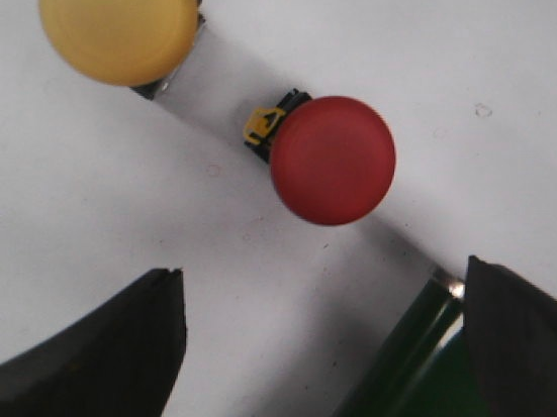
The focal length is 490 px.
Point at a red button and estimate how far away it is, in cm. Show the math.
Location: (334, 148)
Edge pixels: (332, 97), (332, 224)
Size in the image = 224 - 97 = 127 px
Actual size: about 3.8 cm
Depth = focal length * actual size / size in the image = 490 * 3.8 / 127 = 14.7 cm
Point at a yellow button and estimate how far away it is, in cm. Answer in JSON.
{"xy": [119, 20], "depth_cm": 12.7}
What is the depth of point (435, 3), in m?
0.223
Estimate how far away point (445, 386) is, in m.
0.170
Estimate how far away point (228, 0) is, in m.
0.204
